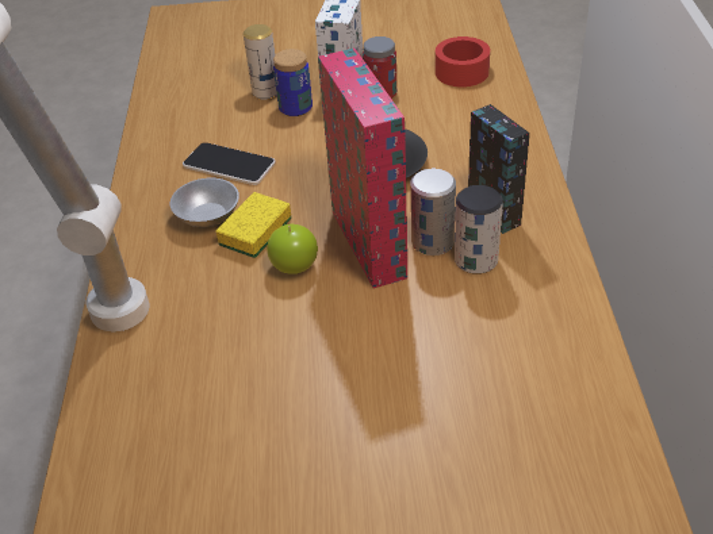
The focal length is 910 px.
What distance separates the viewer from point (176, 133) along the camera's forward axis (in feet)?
5.489

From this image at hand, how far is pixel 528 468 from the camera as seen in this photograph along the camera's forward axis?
3.625ft

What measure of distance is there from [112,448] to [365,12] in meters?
1.168

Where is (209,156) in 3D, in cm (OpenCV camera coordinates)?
(-25.9, -19.4, 160.1)

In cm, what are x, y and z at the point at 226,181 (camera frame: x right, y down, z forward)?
(-21.3, -14.0, 149.8)

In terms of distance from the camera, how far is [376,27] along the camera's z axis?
6.289 ft

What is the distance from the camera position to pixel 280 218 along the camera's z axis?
56.79 inches

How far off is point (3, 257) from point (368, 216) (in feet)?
5.991

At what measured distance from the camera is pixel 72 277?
264.6 centimetres

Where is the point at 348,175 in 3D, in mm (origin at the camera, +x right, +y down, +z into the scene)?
(-12, -131, 1302)

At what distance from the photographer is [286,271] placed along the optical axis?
1352 millimetres

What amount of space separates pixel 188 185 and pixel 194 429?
478 mm

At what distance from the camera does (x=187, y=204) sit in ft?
4.916

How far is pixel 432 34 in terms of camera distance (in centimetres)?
188.3

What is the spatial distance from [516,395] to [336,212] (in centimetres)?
43.8

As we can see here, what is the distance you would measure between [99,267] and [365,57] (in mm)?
672

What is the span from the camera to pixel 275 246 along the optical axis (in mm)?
1340
